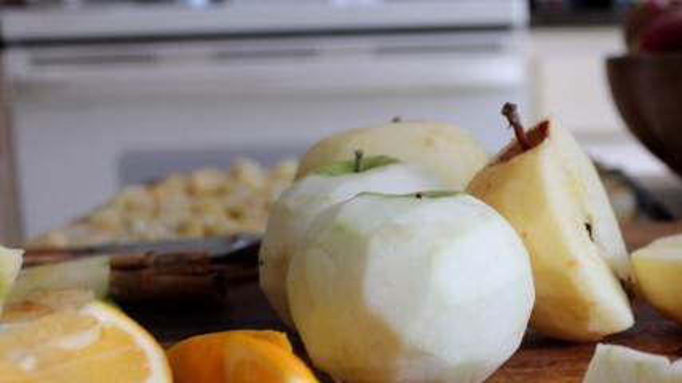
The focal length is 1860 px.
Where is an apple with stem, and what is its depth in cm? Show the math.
Position in the image: (563, 230)
Endpoints: (508, 102), (604, 335)
Size in pixels = √((604 - 508)² + (335 - 102)²) = 252 px
Real size ≈ 8.5 cm
Depth = focal length × real size / size in pixels = 1860 × 8.5 / 252 = 62.7 cm
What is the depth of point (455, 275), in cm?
57.4
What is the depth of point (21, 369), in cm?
50.0
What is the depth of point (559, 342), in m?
0.653
